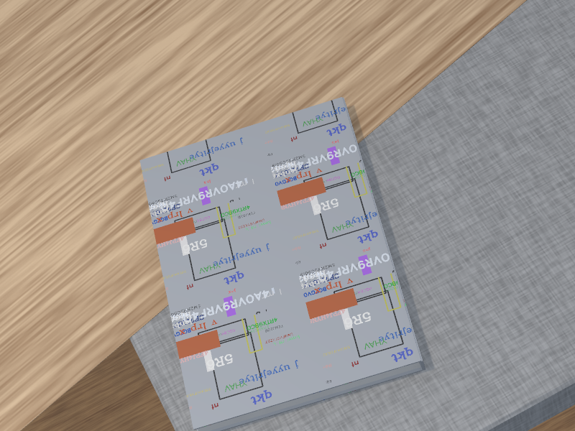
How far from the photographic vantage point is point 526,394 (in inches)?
37.21

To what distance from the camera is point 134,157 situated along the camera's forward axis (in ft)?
3.620

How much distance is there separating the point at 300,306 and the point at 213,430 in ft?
0.299

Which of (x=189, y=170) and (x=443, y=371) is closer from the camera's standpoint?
(x=443, y=371)

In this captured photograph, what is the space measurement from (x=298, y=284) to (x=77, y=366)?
0.148 metres

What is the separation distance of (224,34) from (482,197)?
0.768 ft

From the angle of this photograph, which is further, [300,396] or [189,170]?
[189,170]

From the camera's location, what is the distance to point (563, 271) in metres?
0.983

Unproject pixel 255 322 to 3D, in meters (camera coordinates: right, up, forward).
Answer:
(-0.019, -0.065, 0.998)

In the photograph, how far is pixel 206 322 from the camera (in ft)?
3.298

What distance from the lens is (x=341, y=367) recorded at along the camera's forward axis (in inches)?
38.09

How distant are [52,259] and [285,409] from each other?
0.201m

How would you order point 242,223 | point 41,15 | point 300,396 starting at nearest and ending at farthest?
1. point 300,396
2. point 242,223
3. point 41,15

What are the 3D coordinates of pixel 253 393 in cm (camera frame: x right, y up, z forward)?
(-2.0, -10.5, 97.1)

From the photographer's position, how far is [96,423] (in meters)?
1.947

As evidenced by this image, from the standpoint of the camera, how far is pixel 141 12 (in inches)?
46.21

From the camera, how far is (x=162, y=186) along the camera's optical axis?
1070 millimetres

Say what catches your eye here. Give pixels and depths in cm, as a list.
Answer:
- book (277,269): 101.5 cm
